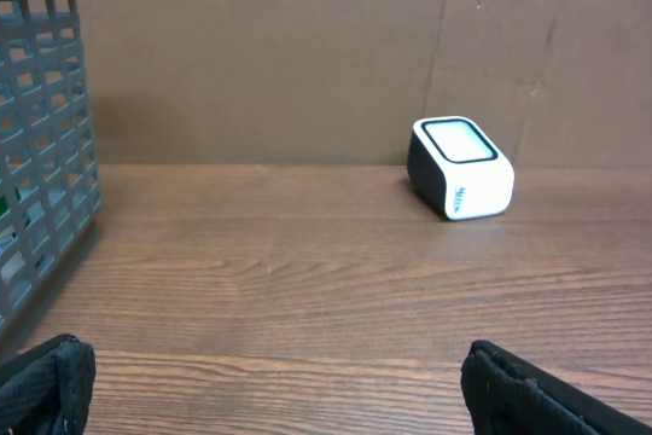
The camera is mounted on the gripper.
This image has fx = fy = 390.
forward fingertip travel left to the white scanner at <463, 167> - 35.7 centimeters
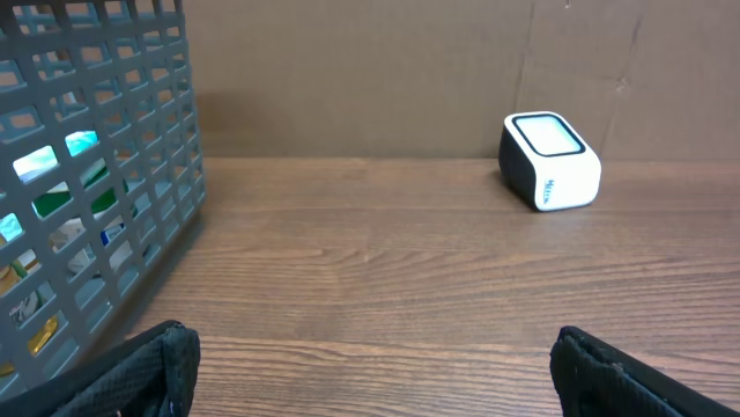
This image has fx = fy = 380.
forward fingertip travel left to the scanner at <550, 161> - 35.5 centimeters
